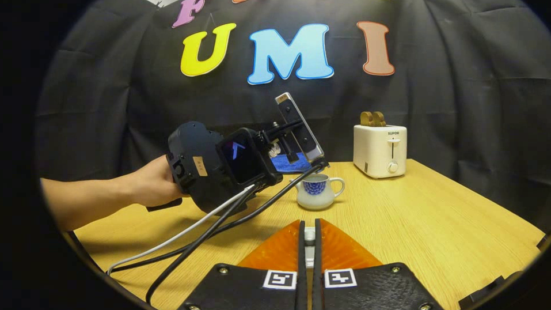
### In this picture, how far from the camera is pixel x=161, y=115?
about 826 mm

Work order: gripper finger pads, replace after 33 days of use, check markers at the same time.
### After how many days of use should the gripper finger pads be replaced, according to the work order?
The gripper finger pads should be replaced after 33 days of use.

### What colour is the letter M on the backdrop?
Light blue

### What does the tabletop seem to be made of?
Light wood

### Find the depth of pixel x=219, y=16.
about 678 mm

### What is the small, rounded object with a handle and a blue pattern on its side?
A cup

